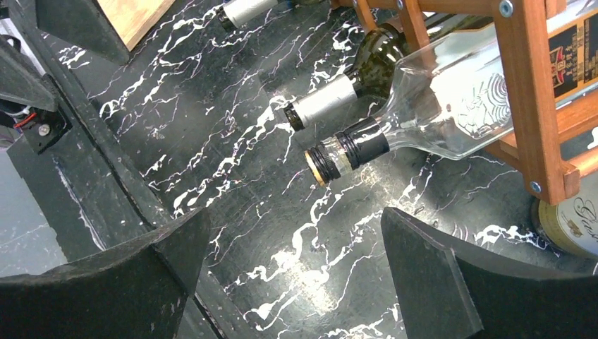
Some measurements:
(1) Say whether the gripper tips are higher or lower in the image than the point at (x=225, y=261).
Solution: higher
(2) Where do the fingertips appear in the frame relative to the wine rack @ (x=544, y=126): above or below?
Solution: below
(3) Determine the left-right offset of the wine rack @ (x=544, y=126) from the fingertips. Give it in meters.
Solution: right 0.124 meters
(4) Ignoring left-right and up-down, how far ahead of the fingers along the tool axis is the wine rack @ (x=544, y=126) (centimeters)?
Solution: roughly 3.1 centimeters
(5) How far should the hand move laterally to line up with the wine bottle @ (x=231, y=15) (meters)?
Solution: left 0.070 meters
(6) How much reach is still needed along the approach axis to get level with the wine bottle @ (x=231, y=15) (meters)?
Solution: roughly 0.269 meters
